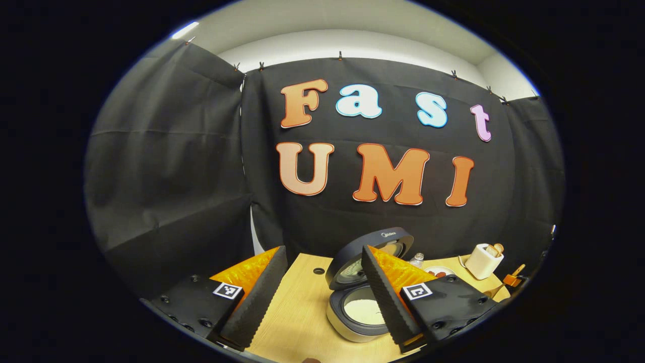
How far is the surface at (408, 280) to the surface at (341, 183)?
~707 mm
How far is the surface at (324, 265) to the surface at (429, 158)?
~818 mm
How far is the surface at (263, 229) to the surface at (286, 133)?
~698 mm
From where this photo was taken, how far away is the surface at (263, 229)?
~976 mm
